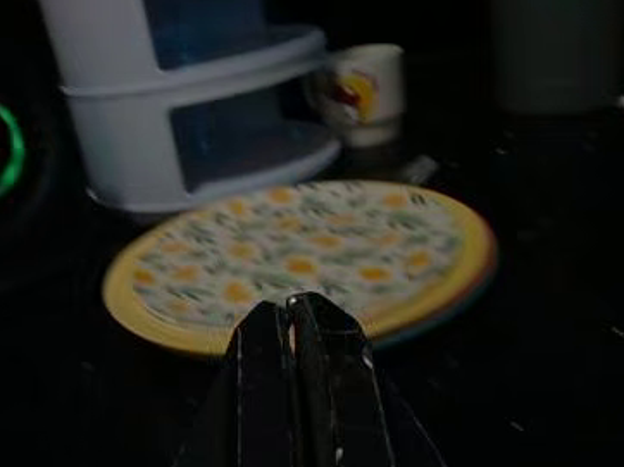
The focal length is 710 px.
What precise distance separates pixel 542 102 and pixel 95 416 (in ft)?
1.646

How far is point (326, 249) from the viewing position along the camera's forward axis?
0.422 meters

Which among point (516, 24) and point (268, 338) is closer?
point (268, 338)

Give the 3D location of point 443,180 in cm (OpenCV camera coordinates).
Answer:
(10.0, -4.1, 55.7)

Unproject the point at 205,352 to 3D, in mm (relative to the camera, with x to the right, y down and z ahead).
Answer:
(-49, 55, 324)

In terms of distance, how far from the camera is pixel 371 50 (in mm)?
696

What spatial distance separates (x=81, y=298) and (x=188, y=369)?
13.8 centimetres

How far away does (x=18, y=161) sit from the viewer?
47.5cm

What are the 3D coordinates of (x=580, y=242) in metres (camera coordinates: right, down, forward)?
(0.152, 0.005, 0.421)

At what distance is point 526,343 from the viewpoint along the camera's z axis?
332 mm

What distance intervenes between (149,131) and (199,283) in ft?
0.594

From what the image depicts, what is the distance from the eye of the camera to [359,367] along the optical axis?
8.5 cm

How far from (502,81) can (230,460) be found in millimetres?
665

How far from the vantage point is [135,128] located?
1.762 feet

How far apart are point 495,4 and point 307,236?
1.154ft

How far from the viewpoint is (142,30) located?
1.649ft

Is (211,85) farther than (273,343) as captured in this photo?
Yes

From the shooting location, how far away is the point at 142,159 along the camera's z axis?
547 millimetres

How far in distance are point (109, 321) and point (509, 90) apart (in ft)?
1.466

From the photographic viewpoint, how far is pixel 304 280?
0.386m

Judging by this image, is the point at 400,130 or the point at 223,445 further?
the point at 400,130

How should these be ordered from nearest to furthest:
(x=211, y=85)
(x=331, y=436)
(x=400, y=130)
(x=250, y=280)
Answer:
(x=331, y=436), (x=250, y=280), (x=211, y=85), (x=400, y=130)

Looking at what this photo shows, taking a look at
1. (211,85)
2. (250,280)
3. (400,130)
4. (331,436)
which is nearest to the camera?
(331,436)
